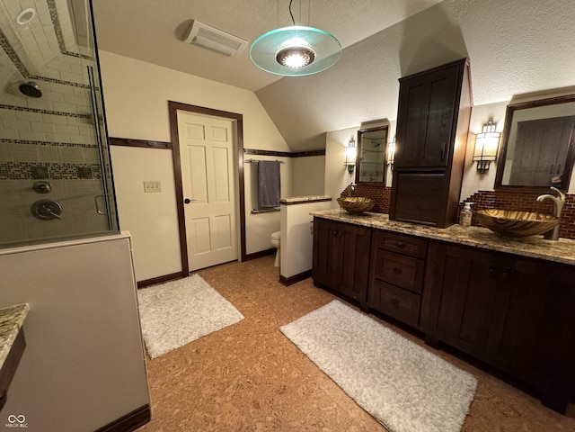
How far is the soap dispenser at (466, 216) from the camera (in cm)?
188.2
